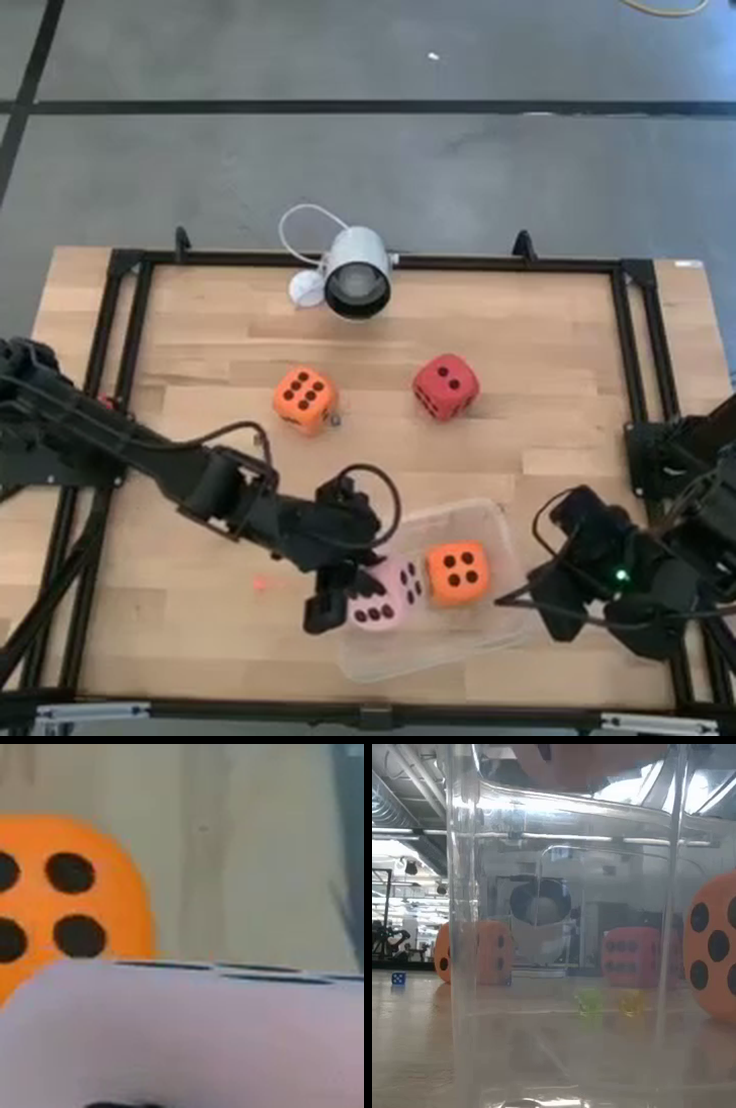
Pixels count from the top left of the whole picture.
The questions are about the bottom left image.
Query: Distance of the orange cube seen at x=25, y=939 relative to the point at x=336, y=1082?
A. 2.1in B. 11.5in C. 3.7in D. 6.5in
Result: D. 6.5in
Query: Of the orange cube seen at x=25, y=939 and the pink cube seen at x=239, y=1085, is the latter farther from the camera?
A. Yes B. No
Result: B. No
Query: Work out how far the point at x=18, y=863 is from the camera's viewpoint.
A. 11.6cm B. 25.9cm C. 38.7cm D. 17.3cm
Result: B. 25.9cm
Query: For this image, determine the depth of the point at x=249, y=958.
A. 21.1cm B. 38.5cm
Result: B. 38.5cm
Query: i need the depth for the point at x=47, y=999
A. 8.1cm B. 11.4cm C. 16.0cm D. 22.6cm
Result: B. 11.4cm
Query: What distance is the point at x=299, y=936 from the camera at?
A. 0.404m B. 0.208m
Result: A. 0.404m
